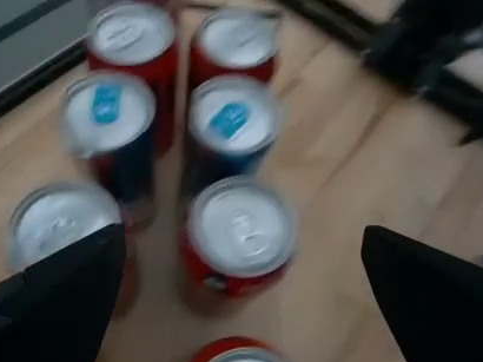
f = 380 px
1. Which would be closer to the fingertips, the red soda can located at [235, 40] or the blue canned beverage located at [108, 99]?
the blue canned beverage
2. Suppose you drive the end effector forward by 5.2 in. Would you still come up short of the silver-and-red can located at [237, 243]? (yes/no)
no
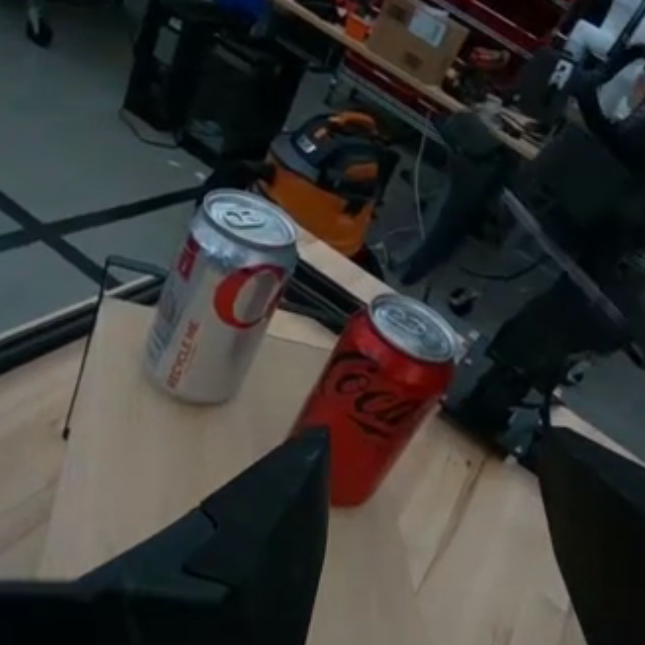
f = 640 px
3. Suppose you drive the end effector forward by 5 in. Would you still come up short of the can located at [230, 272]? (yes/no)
yes
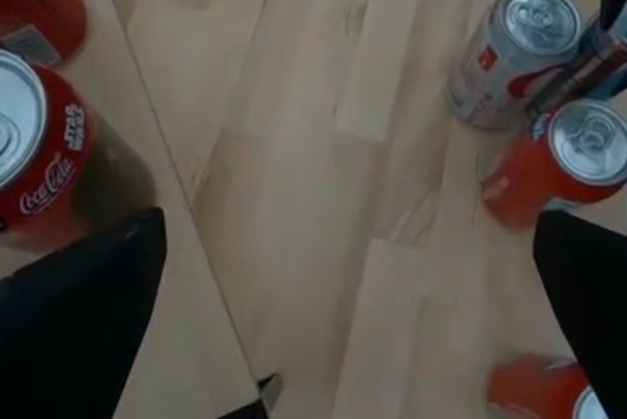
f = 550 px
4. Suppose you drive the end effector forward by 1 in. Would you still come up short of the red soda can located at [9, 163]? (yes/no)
yes
